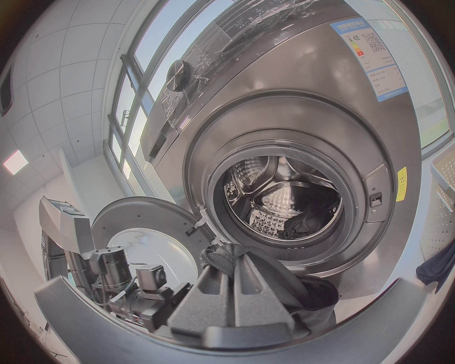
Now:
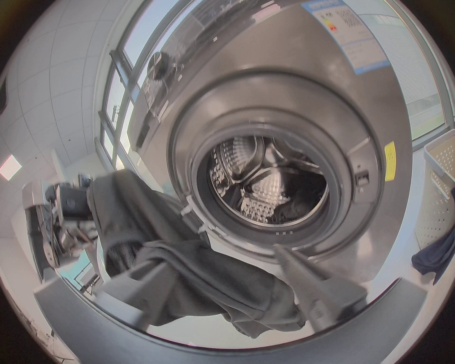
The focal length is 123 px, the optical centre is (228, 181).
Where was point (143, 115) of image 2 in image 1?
[159, 125]
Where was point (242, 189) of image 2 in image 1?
[252, 201]
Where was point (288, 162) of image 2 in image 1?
[299, 175]
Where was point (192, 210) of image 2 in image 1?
[205, 223]
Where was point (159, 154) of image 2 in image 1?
[174, 166]
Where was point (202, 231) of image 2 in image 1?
[214, 244]
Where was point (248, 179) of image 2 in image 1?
[259, 191]
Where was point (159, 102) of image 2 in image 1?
[179, 114]
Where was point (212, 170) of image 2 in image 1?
[227, 184]
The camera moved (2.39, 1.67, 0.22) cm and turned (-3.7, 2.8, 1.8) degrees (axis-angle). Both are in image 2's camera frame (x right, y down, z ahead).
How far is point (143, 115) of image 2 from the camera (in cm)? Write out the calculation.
In image 1: (159, 125)
Lens distortion: too large to triangulate
Estimated depth ≈ 23.4 cm
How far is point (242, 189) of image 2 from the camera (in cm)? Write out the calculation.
In image 1: (252, 201)
Lens distortion: small
Without the rotation = (252, 201) rotated by (3.7, -2.8, -1.8) degrees = (246, 192)
Parallax in x = 246 - 242 = 4 px, too small to triangulate
Estimated depth ≈ 63.1 cm
